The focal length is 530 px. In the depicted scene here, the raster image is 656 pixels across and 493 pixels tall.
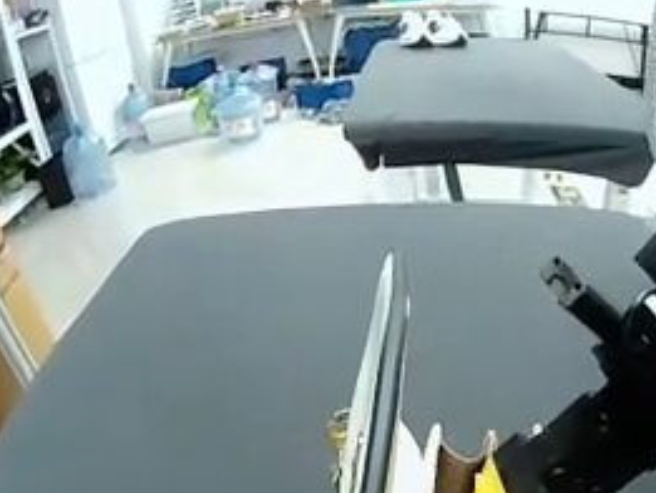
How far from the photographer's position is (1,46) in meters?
3.29

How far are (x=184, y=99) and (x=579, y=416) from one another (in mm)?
4934

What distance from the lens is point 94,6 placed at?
4080mm

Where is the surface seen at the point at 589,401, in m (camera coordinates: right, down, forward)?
(0.087, 0.047, 0.155)

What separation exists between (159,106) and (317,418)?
468.4cm

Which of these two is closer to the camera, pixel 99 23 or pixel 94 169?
pixel 94 169

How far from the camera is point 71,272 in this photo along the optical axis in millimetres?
2684

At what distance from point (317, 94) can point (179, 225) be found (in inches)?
153.67

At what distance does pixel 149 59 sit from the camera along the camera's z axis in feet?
15.85

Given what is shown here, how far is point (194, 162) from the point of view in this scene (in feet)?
12.69

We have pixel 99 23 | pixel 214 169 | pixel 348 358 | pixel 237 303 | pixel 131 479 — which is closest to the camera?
pixel 131 479

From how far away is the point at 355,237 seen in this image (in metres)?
0.65

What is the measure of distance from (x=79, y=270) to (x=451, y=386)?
270.0 cm

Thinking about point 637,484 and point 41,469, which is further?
point 41,469

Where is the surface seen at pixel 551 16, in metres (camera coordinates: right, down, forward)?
(1.975, -2.264, 4.347)

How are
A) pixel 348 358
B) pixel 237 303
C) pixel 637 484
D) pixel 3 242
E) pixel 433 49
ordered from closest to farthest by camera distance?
pixel 637 484 → pixel 348 358 → pixel 237 303 → pixel 3 242 → pixel 433 49

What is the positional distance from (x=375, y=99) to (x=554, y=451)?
117.4cm

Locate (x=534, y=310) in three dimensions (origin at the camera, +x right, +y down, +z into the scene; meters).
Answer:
(0.200, 0.056, 0.491)

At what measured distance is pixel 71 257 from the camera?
112.40 inches

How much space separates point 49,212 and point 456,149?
3.48m

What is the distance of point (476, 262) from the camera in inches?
22.72

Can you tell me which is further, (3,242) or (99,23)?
(99,23)

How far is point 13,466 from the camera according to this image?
1.299 feet
